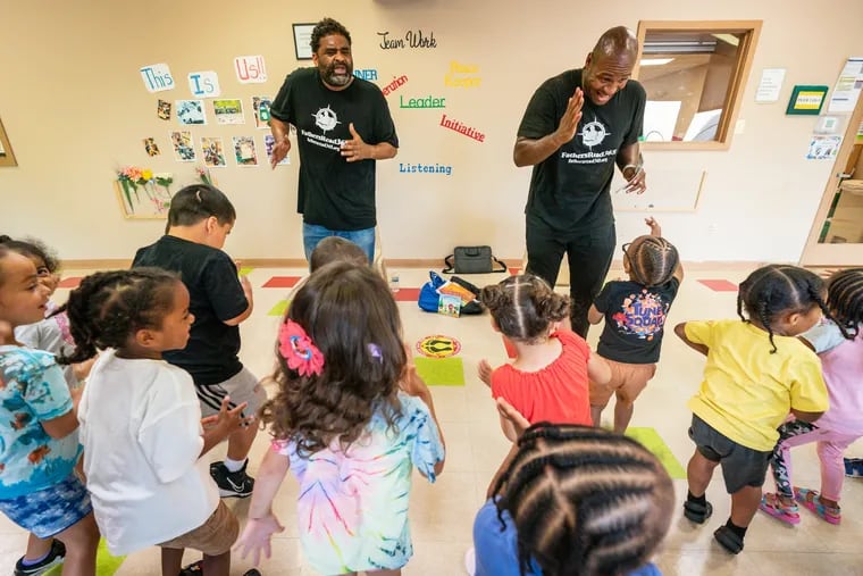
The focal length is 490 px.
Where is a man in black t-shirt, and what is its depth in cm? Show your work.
Location: (581, 165)
Opposite edges: (572, 328), (606, 31)
Span in pixels = √((606 − 572)² + (328 − 31)²) = 299 px
Physical span ≈ 135.9 cm
Depth = focal length × physical span ÷ span in pixels = 490 × 135.9 ÷ 299 = 222.7 cm
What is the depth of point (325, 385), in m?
1.156
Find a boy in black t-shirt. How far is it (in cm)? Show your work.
Location: (211, 318)
Opposite edges: (189, 186), (243, 495)
Span in pixels = √((243 − 189)² + (495 − 186)²) = 314 px
Physical span ≈ 110.6 cm
Depth = focal length × physical span ÷ span in pixels = 490 × 110.6 ÷ 314 = 172.6 cm
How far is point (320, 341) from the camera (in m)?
1.129
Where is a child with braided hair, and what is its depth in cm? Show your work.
Location: (752, 390)
Opposite edges: (713, 535), (786, 267)
Span in pixels = √((786 − 713)² + (535 − 267)²) = 278 px
Physical span ≈ 89.0 cm
Depth = focal length × physical span ÷ span in pixels = 490 × 89.0 ÷ 278 = 156.9 cm
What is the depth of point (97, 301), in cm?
125.0
